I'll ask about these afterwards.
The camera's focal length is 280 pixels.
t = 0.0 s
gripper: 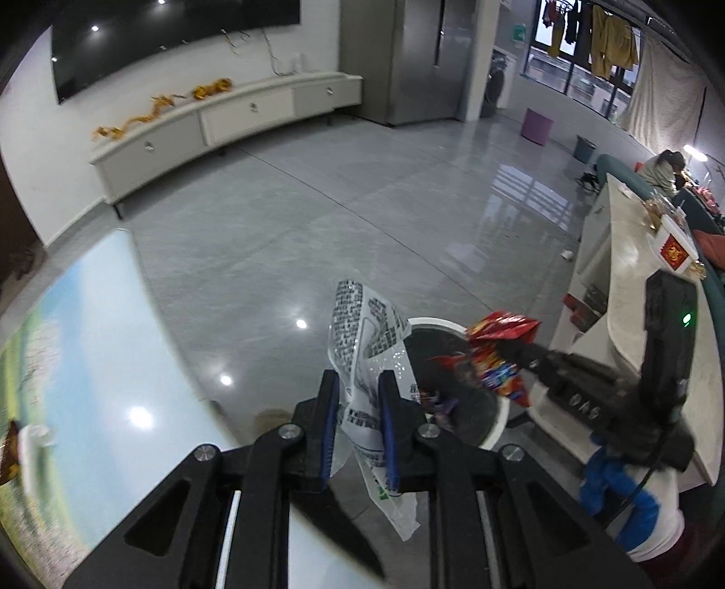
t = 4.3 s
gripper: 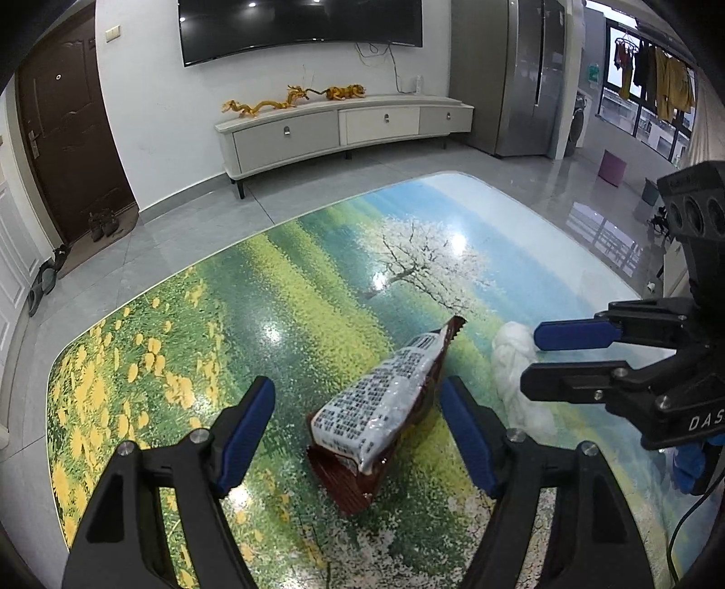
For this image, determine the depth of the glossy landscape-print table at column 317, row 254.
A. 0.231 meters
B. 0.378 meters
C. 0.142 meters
A
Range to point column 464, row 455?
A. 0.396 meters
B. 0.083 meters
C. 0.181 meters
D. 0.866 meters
B
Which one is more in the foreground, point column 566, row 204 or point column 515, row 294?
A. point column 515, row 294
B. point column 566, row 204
A
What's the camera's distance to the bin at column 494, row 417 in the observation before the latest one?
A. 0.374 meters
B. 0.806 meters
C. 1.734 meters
A
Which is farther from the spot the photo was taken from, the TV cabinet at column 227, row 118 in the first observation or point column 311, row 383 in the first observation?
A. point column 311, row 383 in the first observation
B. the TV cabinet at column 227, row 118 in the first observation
B
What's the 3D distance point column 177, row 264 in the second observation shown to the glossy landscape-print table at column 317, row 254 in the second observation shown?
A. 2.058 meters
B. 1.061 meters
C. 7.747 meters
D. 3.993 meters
B
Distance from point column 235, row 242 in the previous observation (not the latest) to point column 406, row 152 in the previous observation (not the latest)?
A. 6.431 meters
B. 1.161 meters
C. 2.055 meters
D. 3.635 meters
B
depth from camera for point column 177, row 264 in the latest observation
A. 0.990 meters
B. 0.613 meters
A
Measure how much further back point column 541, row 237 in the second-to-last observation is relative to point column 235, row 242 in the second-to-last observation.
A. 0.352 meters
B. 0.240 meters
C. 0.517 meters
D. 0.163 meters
D
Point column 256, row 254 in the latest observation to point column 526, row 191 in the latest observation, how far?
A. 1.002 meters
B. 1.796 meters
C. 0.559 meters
B
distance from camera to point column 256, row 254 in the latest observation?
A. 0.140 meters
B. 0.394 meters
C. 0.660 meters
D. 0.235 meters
D
